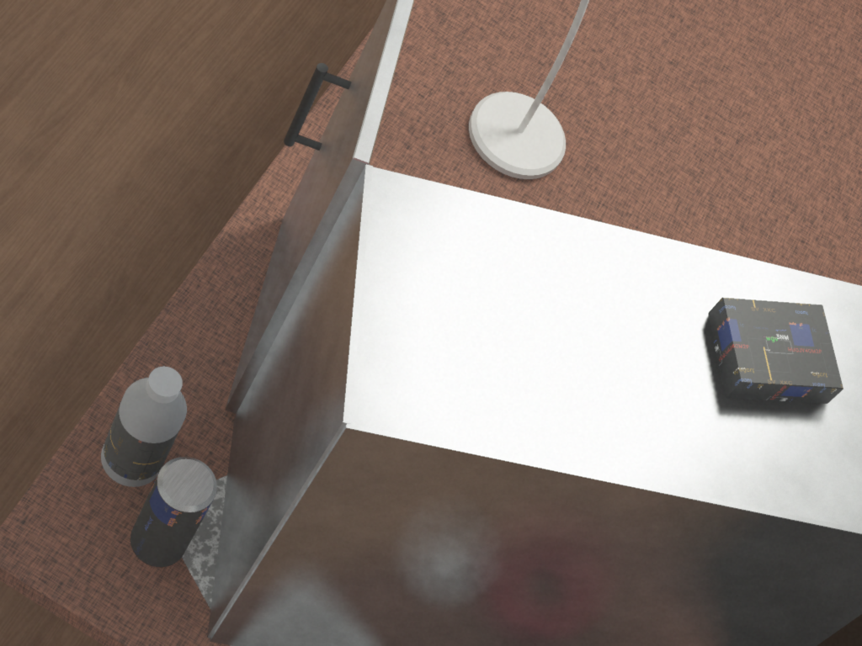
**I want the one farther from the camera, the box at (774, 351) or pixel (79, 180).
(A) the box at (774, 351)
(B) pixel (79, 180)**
B

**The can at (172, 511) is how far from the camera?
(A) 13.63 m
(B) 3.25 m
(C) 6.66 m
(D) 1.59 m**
D

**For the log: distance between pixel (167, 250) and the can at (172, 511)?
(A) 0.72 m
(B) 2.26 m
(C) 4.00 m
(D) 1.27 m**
D

